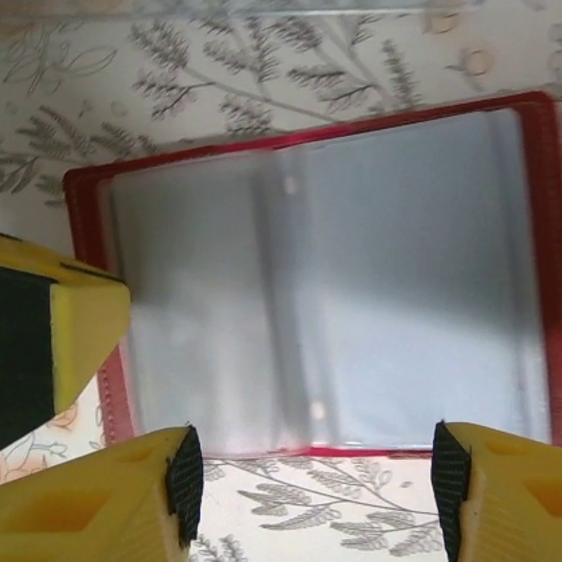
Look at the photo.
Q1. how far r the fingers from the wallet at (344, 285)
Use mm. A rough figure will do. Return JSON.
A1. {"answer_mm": 75}

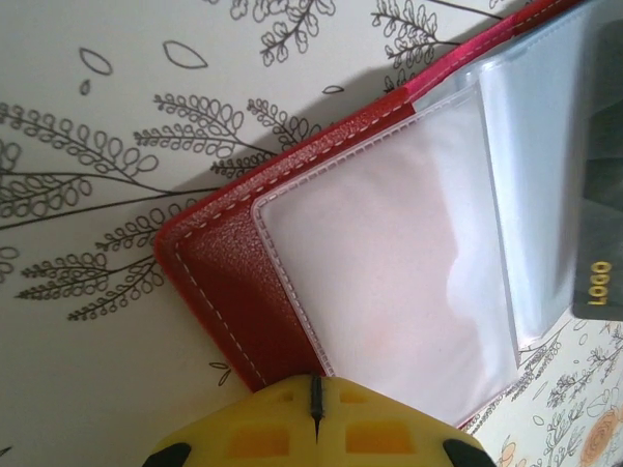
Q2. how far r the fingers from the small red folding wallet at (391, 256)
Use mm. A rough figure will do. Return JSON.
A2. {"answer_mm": 37}

